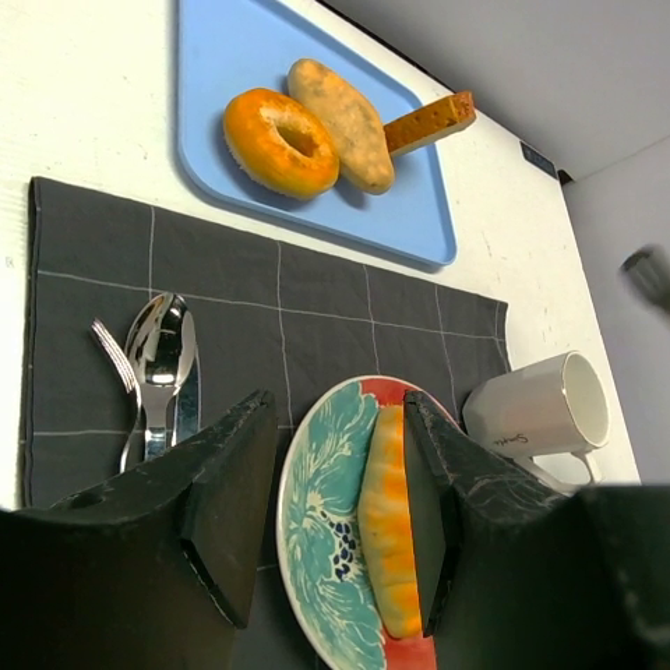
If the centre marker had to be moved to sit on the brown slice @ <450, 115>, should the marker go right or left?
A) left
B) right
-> B
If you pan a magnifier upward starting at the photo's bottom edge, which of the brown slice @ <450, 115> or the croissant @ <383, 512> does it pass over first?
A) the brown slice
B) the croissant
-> B
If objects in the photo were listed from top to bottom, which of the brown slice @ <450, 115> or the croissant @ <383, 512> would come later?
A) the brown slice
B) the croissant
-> B
